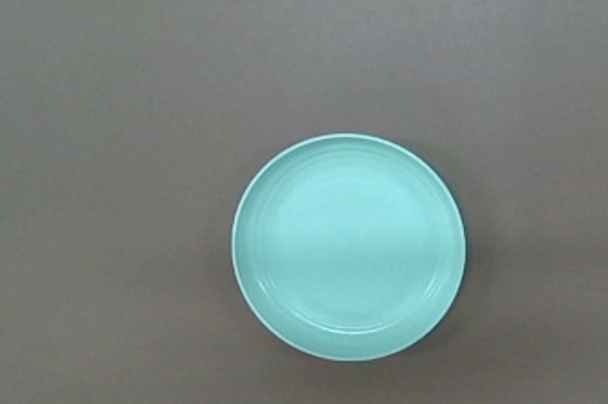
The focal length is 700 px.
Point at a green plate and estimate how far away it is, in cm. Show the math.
Position in the image: (349, 246)
Endpoints: (231, 247), (466, 247)
Size in the image = 466 − 231 = 235 px
Real size ≈ 19.9 cm
Depth = focal length × real size ÷ size in the image = 700 × 19.9 ÷ 235 = 59.3 cm
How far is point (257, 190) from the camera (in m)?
0.59
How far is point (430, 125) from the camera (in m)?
0.59
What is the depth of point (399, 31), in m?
0.58
